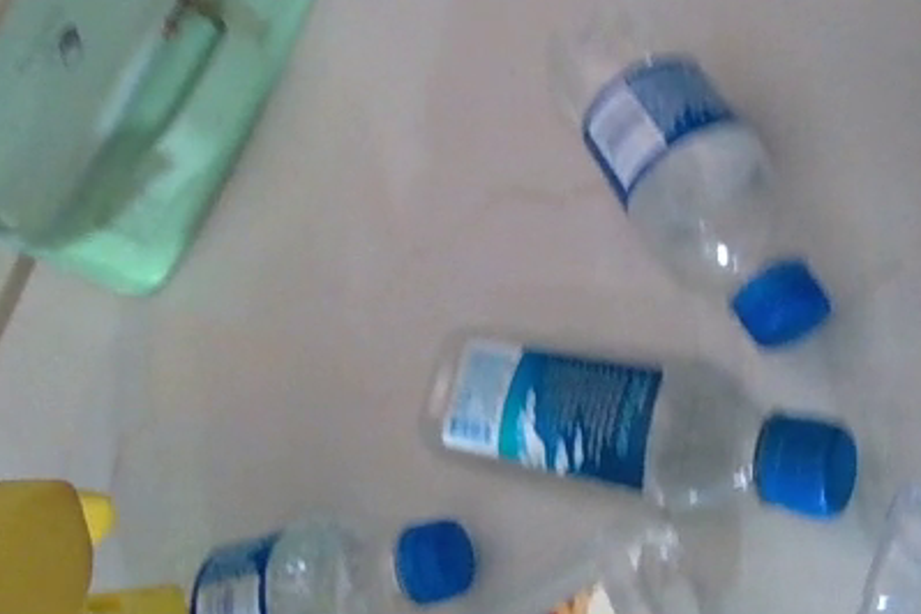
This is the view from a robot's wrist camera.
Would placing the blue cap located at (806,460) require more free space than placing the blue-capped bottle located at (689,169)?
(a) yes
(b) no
b
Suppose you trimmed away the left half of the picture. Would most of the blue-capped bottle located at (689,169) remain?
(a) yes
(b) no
a
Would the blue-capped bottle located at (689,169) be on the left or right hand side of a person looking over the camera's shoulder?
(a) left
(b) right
b
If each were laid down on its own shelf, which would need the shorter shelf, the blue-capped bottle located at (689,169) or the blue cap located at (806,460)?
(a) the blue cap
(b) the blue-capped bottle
a
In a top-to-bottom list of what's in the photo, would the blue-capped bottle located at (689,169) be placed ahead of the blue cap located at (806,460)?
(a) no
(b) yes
b
